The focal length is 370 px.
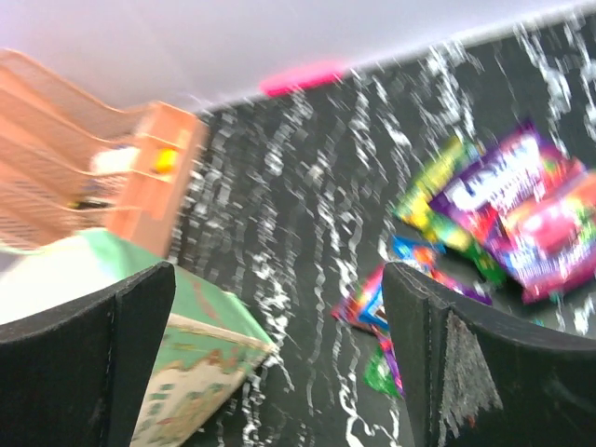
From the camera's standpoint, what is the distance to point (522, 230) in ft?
1.160

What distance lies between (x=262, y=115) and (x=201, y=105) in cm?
17.6

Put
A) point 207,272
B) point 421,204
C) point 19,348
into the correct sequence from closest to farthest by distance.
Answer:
point 19,348 < point 421,204 < point 207,272

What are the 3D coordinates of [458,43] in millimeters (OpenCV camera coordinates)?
(268, -308, 608)

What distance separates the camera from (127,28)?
67.3 cm

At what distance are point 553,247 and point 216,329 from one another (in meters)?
0.341

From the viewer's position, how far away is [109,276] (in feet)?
1.030

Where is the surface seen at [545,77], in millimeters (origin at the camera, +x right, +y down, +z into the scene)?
(352, -213, 517)

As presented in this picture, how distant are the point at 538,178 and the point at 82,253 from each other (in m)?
0.444

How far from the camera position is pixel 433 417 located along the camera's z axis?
3.90 inches

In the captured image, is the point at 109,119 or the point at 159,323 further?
the point at 109,119

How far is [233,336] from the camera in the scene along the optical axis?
16.24 inches

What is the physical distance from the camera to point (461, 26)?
0.602 m

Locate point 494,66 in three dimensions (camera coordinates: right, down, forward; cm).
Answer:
(30.2, -24.7, 55.9)

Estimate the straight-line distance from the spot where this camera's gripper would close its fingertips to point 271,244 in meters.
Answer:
0.429

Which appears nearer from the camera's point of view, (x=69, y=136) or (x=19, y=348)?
(x=19, y=348)

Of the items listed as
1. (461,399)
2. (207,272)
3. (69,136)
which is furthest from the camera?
(69,136)

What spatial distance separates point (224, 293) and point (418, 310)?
0.444 m

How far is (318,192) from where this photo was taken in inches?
23.10

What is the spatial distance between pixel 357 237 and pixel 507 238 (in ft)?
0.675

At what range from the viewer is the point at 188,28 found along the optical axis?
0.661 metres

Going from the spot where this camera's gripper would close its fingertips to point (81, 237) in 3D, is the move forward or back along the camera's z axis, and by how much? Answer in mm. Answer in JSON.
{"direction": "forward", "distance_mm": 202}

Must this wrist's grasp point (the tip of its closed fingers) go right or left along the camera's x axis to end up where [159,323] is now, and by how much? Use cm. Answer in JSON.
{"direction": "left", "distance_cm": 4.2}

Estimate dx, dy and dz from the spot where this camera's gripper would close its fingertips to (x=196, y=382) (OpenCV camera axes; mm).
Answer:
(-99, 145, 231)

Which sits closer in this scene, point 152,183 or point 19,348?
point 19,348

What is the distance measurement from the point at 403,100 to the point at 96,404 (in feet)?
2.013

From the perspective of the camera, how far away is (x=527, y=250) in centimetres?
34.7
